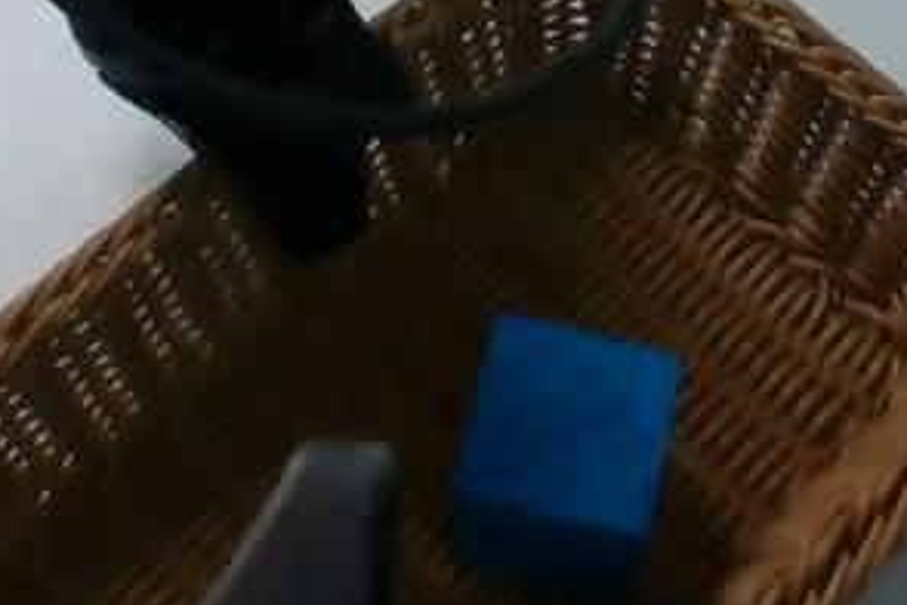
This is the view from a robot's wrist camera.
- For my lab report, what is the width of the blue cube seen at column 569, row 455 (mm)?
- roughly 49 mm
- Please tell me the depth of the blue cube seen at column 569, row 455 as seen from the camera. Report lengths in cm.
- roughly 46.2 cm
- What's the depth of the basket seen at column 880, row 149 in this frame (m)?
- roughly 0.524 m
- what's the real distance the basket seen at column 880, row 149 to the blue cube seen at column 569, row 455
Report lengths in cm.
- roughly 13.1 cm
